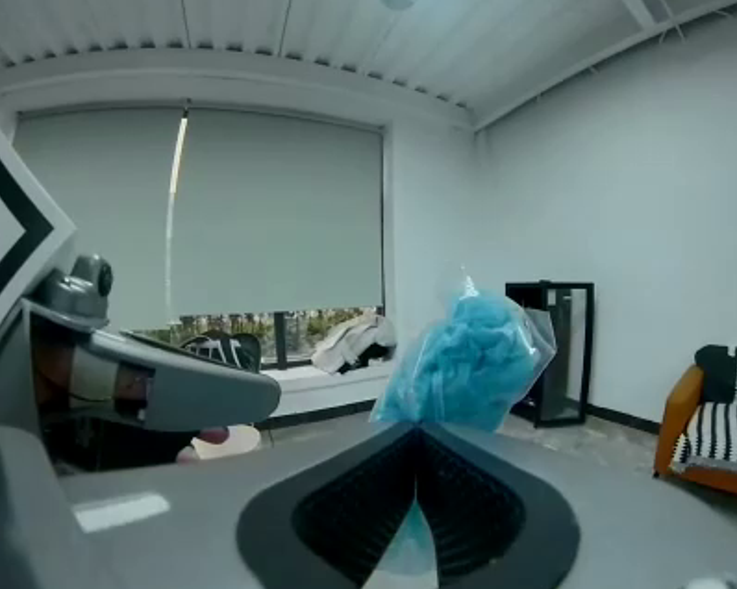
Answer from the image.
The camera is separated from point (295, 321) by two hundred forty-three centimetres.
As far as I can tell, point (626, 345) is one hundred thirty-seven centimetres from the camera.
The 3D distance between point (304, 99) and point (580, 328) comes to two hundred seventy-eight centimetres.
Relative to the camera, point (191, 187) sits at a depth of one hundred ninety-five centimetres.
Looking through the camera, point (304, 99) is about two hundred six centimetres away.
Measured from the camera, point (226, 243) is two hundred six centimetres away.
